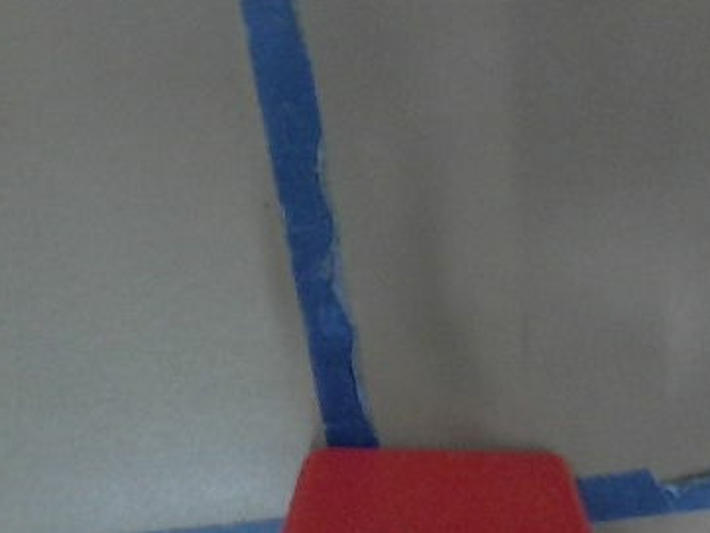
As far as I can tell, the point at (709, 494) is 16.8cm from the camera.
From where the picture was taken, the point at (703, 453) is about 16.7cm away.
From where the picture was taken, the point at (238, 339) is about 17.0cm away.
From where the picture was taken, the point at (331, 388) is about 17.0cm away.
The distance of the point at (233, 447) from the point at (709, 494) is about 9.1cm.
A straight line from the point at (331, 388) to the point at (703, 453) would be 7.0cm long.
A straight line from the point at (238, 339) to the point at (685, 512) would be 9.0cm long.
